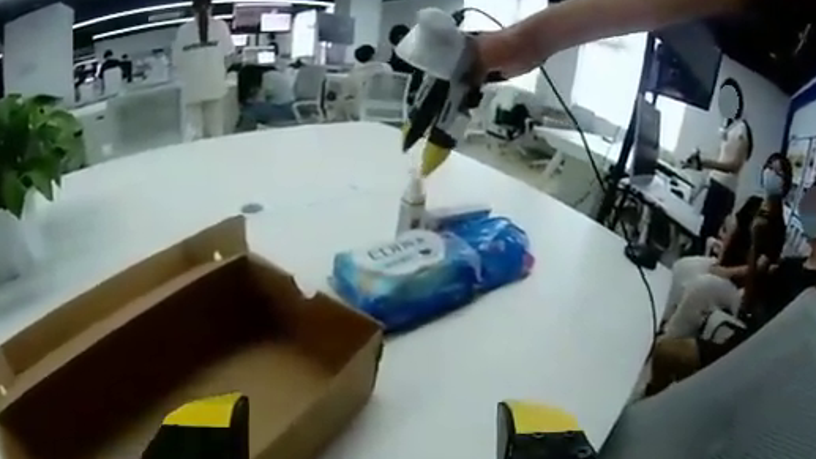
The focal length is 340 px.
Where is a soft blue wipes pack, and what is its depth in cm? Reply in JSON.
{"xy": [408, 279], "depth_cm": 33.8}
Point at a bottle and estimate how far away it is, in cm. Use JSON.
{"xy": [411, 205], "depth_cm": 43.9}
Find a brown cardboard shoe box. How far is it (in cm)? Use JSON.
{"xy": [204, 319], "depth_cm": 27.9}
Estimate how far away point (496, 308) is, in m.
0.400
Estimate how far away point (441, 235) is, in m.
0.432
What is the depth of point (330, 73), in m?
3.403
